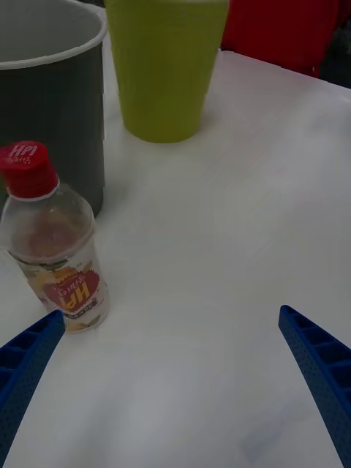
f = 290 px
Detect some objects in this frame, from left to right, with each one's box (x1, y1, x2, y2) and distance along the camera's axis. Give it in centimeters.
1. plastic bottle: [0, 141, 109, 332]; 19.8 cm
2. gray plastic bin: [0, 0, 107, 214]; 23.4 cm
3. green plastic cup: [105, 0, 228, 143]; 41.3 cm
4. red chair: [222, 0, 351, 77]; 78.0 cm

